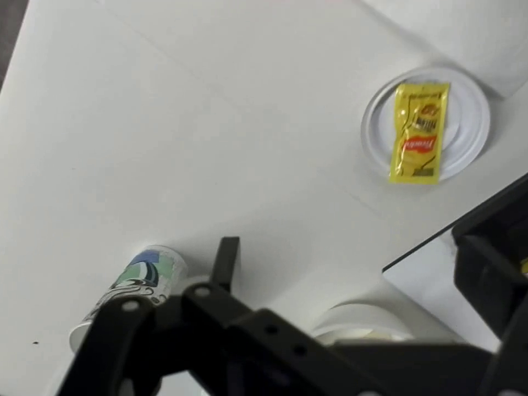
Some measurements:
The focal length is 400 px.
<question>Which direction, right or left, would a robot push the small dish located at [461, 143] to get it to the bowl located at [360, 314]?</question>
<answer>left</answer>
<question>Would the yellow packet be narrow enough for fingers opened to 6 cm?</question>
<answer>yes</answer>
<question>In camera terms, the target is the yellow packet located at [420, 132]: what left/right, up/down and forward/back move should the bowl located at [360, 314] make to get there? (in centimetres) Round it. Use signs: + is left and up and forward.</question>
<answer>-3, +17, -9</answer>
<question>In this photo, would you say the bowl located at [360, 314] is down or up from the small dish located at [461, 143]?</question>
<answer>down</answer>
